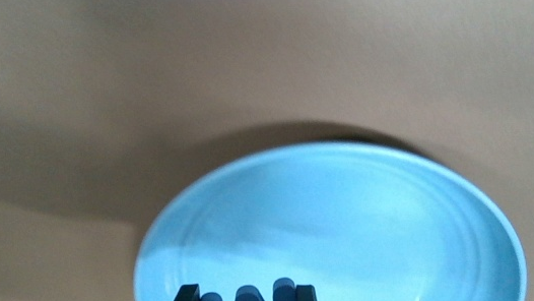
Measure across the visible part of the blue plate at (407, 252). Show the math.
Real span ≈ 17.4 cm
Edges: (158, 218), (524, 278)
Apparent span = √((524 − 158)² + (278 − 218)²) = 371 px
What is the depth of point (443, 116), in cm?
17.3
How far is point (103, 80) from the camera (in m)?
0.171
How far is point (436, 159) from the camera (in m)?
0.184
